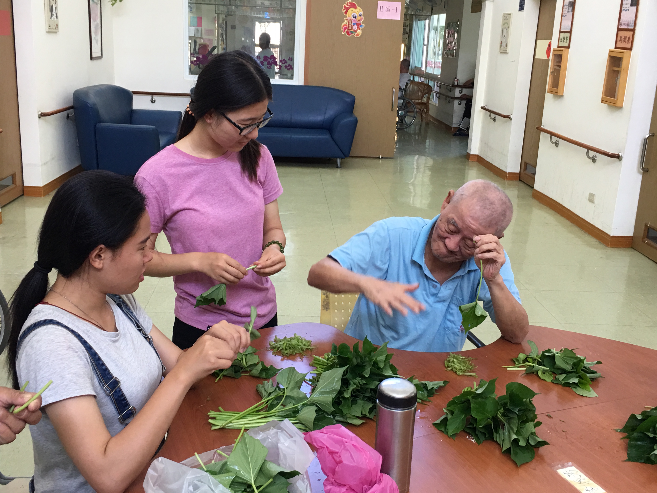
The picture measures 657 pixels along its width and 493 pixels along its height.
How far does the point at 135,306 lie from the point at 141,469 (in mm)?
511

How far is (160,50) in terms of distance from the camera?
8.86m

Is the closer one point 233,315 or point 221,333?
point 221,333

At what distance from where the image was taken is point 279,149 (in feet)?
28.3

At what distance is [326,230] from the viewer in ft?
18.9

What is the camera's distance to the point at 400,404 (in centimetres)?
121

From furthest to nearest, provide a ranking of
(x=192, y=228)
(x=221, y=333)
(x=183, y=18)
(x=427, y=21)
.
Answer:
(x=427, y=21)
(x=183, y=18)
(x=192, y=228)
(x=221, y=333)

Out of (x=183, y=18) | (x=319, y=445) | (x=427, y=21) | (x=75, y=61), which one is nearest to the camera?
(x=319, y=445)

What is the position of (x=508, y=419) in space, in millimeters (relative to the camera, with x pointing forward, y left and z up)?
(1509, -442, -424)

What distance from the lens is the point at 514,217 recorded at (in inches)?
260

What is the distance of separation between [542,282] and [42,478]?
4.09 metres

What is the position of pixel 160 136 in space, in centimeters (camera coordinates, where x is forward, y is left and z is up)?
(777, 212, 139)

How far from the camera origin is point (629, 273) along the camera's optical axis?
5.09 metres

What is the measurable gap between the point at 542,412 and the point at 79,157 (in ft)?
23.3

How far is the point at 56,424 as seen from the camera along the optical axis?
1247 mm

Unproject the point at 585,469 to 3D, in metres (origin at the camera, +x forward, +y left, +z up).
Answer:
(1.44, -0.60, -0.52)

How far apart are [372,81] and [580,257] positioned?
4917 millimetres

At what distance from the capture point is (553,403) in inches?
67.6

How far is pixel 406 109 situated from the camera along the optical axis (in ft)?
45.0

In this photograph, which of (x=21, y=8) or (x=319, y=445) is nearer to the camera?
(x=319, y=445)

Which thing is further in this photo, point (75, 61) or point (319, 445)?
point (75, 61)

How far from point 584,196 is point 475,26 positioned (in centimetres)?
804

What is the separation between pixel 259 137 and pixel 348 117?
1.27 metres
